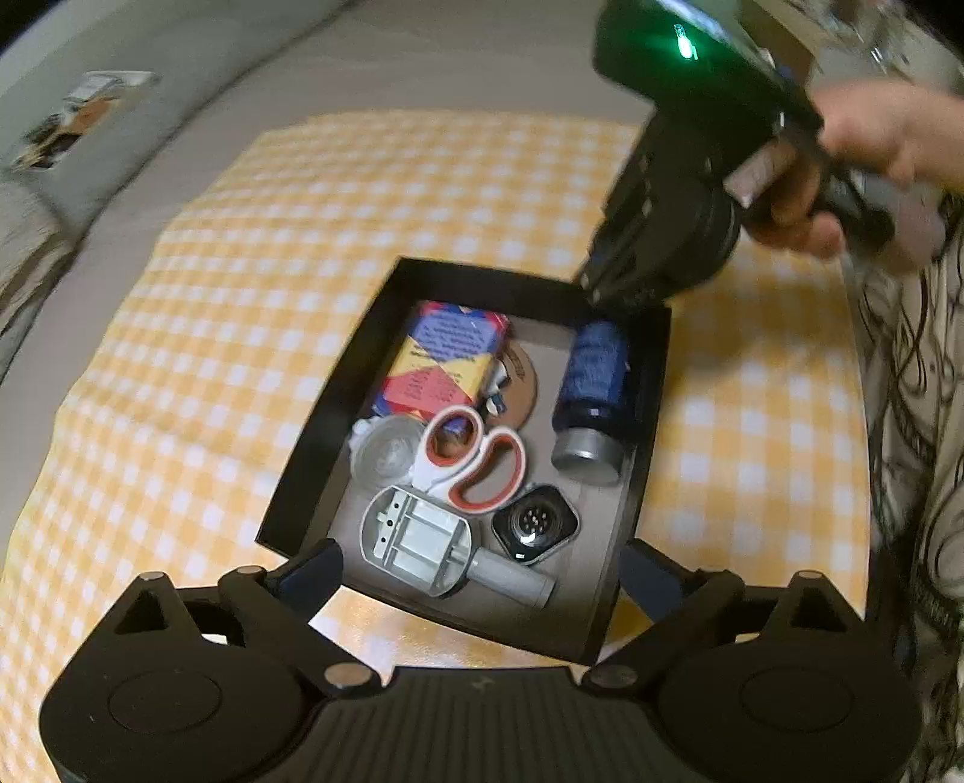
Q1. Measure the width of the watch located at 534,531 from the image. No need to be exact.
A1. ~2 inches

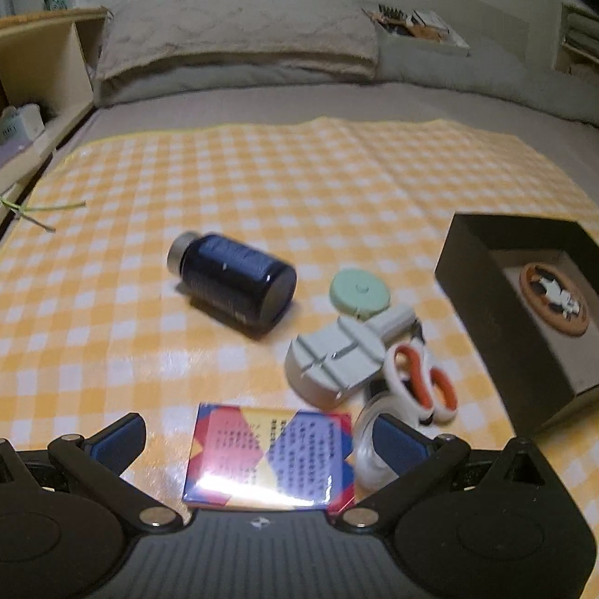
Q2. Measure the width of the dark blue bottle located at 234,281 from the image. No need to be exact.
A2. ~2 inches

